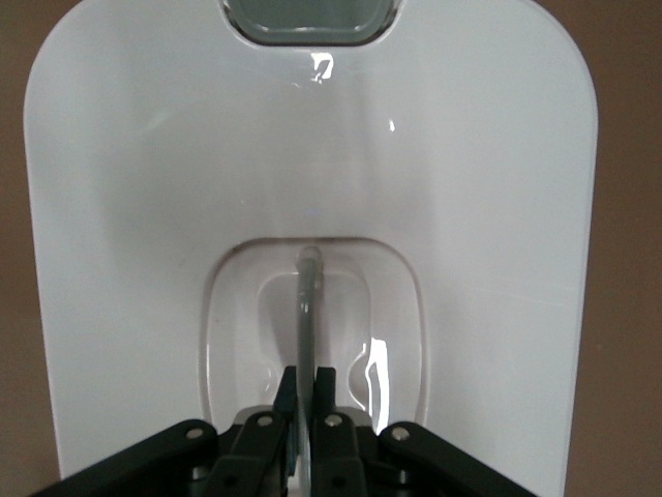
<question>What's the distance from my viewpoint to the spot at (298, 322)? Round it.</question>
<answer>15 cm</answer>
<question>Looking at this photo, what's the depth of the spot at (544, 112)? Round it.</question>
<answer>15 cm</answer>
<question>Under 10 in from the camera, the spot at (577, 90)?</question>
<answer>yes</answer>
